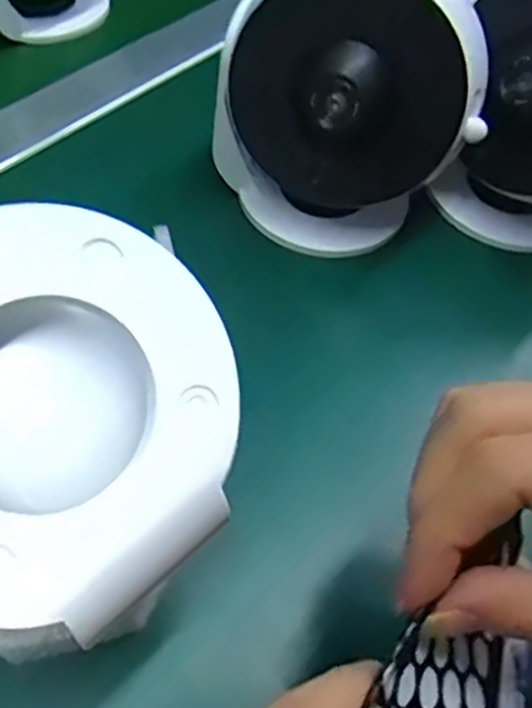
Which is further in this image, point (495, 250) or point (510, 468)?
point (495, 250)

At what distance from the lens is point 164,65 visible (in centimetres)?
48.9

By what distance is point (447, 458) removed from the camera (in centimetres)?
16.9

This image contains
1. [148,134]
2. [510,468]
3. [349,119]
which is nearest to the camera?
[510,468]

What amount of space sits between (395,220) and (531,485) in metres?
0.21

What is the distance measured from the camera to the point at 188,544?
0.17m

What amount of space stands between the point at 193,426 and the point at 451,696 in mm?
93

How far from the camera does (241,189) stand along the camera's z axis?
1.134 ft

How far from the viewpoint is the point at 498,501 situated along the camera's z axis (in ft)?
0.51

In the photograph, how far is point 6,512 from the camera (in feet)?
0.49

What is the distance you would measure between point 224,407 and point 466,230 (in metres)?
0.23

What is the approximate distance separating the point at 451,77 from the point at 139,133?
5.95 inches

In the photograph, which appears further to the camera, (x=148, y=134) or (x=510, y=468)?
(x=148, y=134)

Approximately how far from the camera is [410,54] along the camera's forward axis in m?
0.27

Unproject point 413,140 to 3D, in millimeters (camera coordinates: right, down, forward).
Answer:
(60, -88, 287)

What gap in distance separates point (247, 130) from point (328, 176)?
41 mm

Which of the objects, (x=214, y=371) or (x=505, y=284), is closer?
(x=214, y=371)

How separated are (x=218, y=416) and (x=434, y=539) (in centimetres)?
5.4

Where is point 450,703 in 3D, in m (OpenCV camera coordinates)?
(0.044, 0.084, 0.185)

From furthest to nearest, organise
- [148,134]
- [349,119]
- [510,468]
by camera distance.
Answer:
1. [148,134]
2. [349,119]
3. [510,468]

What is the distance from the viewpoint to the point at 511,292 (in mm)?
351

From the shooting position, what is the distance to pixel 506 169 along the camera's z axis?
0.32m

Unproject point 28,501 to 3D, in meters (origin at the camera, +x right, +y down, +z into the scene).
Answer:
(-0.050, 0.031, 0.152)
